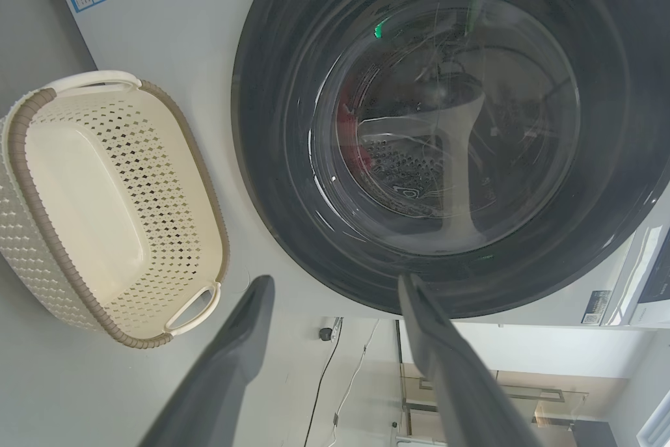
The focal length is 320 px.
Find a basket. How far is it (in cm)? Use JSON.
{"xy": [126, 252], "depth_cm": 44.7}
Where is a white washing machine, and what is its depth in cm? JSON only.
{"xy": [566, 106], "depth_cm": 31.4}
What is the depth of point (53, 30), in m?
0.344
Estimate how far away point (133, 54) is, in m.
0.347
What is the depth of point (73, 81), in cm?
24.7
